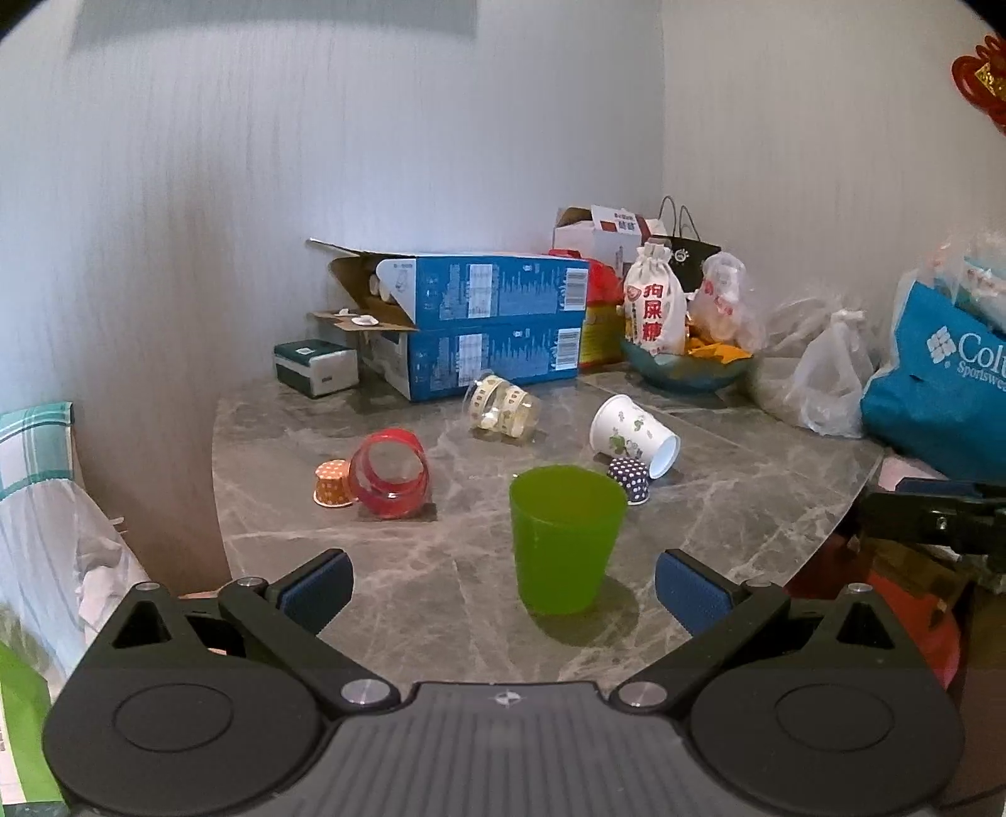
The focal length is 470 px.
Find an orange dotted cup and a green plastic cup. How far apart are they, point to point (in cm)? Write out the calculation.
Orange dotted cup: at (332, 482), depth ≈ 39.2 cm
Green plastic cup: at (563, 541), depth ≈ 25.9 cm
Offset across the image ≈ 18.4 cm
Depth offset = 39.2 - 25.9 = 13.3 cm
Straight-line distance = √(offset across the image² + depth offset²) = √(18.4² + 13.3²) = 22.7 cm
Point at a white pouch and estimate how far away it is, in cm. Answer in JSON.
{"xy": [654, 304], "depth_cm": 67.5}
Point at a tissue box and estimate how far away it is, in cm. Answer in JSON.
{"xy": [315, 368], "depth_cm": 63.7}
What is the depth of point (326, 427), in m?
0.558
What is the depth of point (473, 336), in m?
0.645
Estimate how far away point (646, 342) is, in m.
0.688
